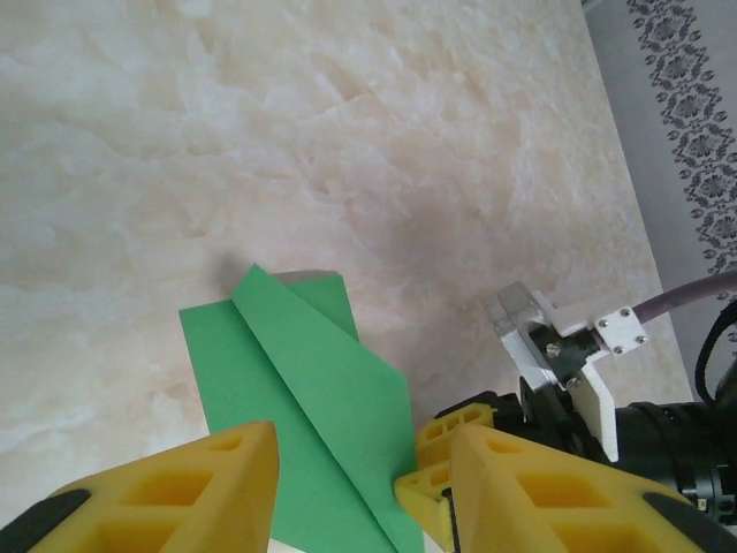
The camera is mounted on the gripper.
With the spot at pixel [213, 68] as zero, what's the depth of the spot at pixel [637, 361]? Measure in mm. Roughly is fine.
=> 259
With the spot at pixel [205, 497] as zero, what's the depth of the spot at pixel [592, 414]? Measure in mm. Roughly is fine.
=> 138
With the spot at pixel [58, 152] as zero, what's the depth of the spot at pixel [329, 316]? Measure in mm. Roughly is fine.
=> 66
